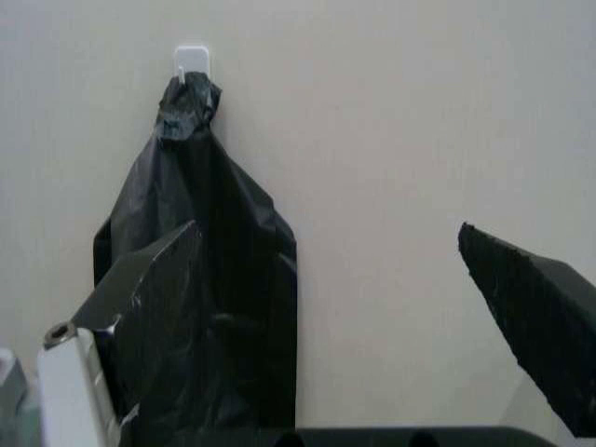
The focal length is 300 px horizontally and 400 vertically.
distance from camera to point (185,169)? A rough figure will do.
roughly 15 in
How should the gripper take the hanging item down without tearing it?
Pinch it gently near the gathered top and lift it up off the hook.
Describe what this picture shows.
A black plastic bag hangs from a small white hook on a plain pale wall, with dark gripper fingers reaching in from the sides.
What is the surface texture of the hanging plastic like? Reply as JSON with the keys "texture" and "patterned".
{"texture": "wrinkled", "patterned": false}
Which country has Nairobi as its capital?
Kenya
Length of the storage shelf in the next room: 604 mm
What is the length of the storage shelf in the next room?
604 mm
